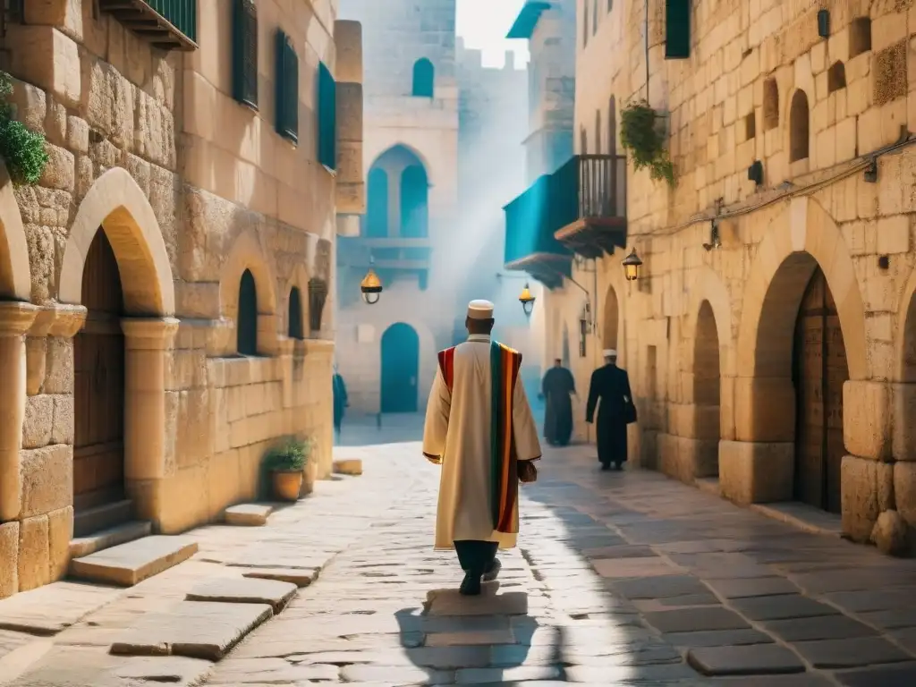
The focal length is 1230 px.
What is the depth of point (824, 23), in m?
9.770
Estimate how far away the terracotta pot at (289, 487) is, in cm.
1190.6
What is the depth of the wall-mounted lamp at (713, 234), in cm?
1270.3
